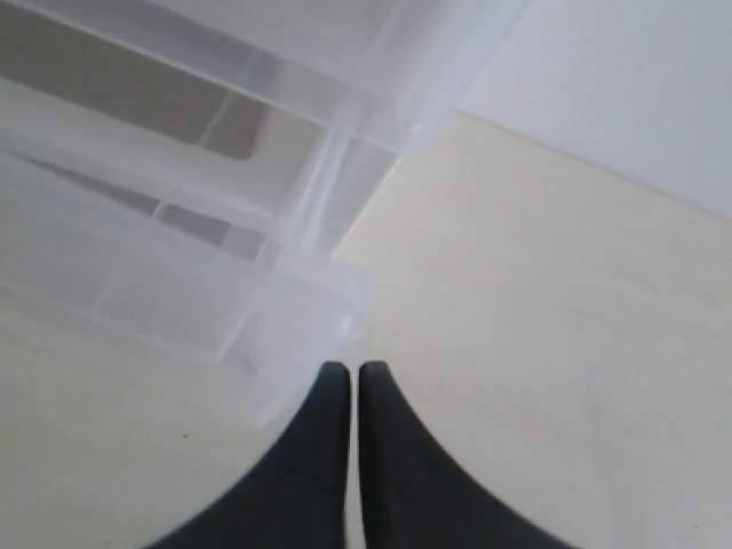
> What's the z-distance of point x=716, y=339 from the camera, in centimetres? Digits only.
42.6
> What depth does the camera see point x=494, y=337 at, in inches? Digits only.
13.5
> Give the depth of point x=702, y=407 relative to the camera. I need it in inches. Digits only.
15.0
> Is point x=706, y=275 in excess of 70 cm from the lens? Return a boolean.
False
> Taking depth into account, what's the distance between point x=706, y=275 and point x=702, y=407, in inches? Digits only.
5.2
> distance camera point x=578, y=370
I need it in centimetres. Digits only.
35.6
